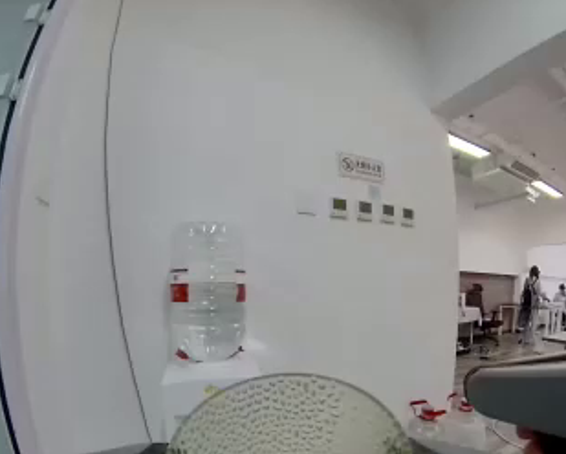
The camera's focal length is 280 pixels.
### distance from camera to point [304, 348], in m? Roughly is fine. Digits only.
1.10

### Estimate the camera's range to point [543, 295]. Measure in m. Roughly is fine. Digits only.
4.29

### Point [398, 302] from point [304, 348], distance, in m? Roughly is fine. Digits only.
0.55

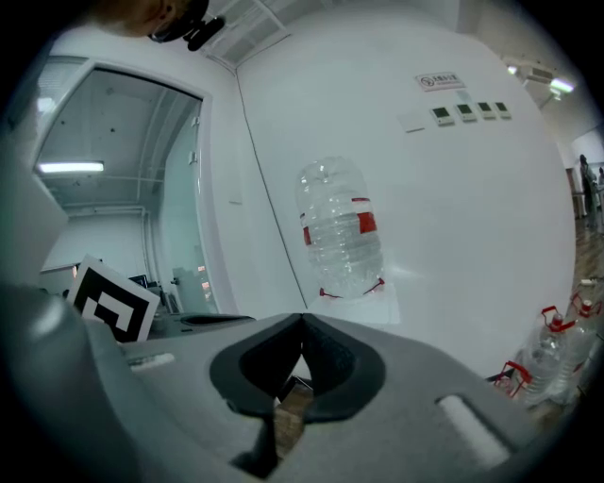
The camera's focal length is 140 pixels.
### distance from camera to the bottle at [341, 232], in m? Roughly is fine. Digits only.
0.39

### Estimate the camera's range to point [383, 224]. Measure in m. Roughly is fine. Digits only.
0.54

### Point [383, 224] from the bottle at [341, 232], distance, in m? Roughly is fine. Digits only.
0.28

